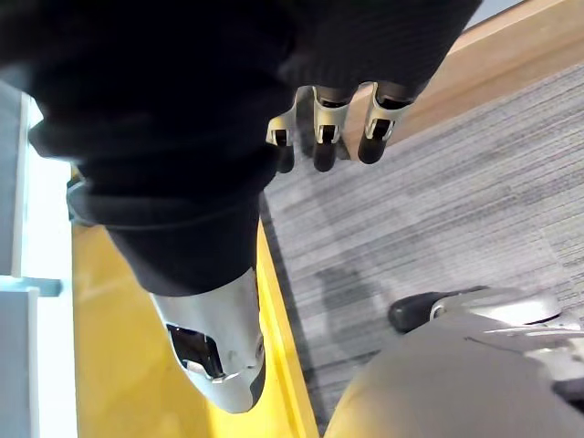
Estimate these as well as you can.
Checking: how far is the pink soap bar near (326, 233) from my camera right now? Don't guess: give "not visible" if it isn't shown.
not visible
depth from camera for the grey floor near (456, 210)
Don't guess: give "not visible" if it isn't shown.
It's 0.559 m away.
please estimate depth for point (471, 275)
0.525 m from the camera.
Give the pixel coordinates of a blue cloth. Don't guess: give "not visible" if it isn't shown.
not visible
